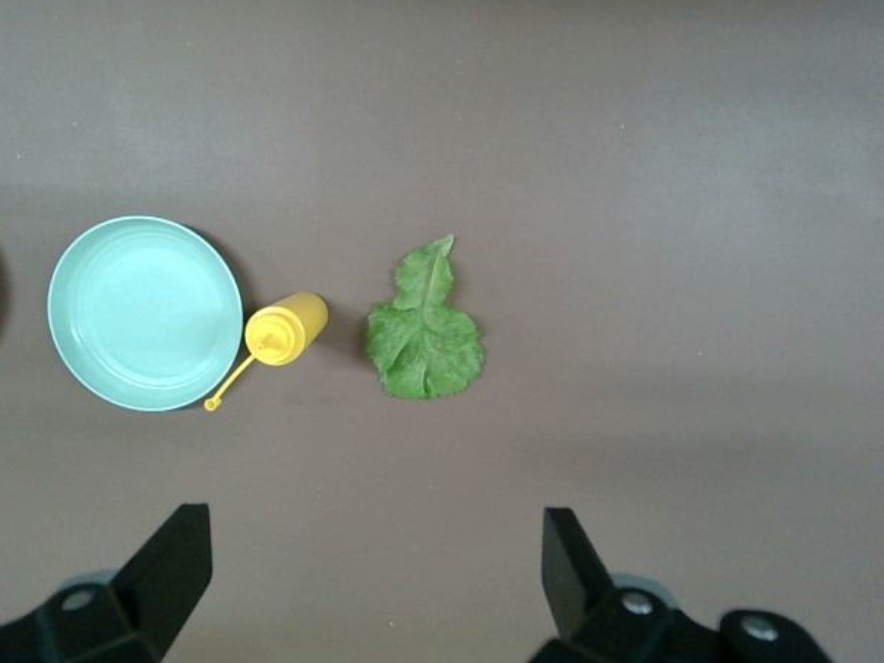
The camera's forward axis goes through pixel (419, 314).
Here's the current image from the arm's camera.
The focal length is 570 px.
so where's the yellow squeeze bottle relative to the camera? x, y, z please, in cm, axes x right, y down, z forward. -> (-10.4, 1.0, 43.7)
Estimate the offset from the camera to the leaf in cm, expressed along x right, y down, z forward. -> (0.4, 3.4, 57.8)
